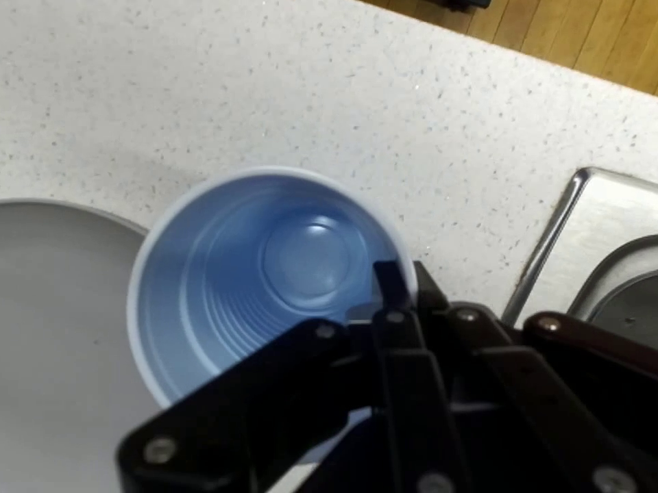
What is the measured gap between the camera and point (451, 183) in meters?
0.285

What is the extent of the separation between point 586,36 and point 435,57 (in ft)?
3.156

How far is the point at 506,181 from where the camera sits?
0.283 meters

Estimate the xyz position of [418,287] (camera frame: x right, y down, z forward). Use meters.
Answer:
(0.026, 0.012, 0.149)

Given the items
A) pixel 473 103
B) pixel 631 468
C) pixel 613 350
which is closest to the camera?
pixel 631 468

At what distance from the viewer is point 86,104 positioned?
0.938 feet

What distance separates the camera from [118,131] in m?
0.289

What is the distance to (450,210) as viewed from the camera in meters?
0.288

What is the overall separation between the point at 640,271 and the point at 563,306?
46mm

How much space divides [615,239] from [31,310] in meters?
0.356

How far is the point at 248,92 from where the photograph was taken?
0.279 m

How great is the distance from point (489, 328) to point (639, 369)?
0.101ft

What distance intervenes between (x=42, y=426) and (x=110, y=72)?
0.242 metres

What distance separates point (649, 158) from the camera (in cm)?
27.5

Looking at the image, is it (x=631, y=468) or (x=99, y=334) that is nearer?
(x=631, y=468)

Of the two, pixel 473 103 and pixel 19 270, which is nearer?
pixel 473 103

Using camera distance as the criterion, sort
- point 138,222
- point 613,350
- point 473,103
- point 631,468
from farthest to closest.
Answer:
point 138,222 → point 473,103 → point 613,350 → point 631,468

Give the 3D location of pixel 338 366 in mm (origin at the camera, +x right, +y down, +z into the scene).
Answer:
(2, 28, 117)

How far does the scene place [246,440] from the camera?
0.089 metres

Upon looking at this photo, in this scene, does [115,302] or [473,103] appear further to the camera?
[115,302]

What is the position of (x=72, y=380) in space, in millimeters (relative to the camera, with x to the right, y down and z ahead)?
(-171, 89, 327)

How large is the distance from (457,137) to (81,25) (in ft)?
0.720

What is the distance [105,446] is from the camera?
0.339m
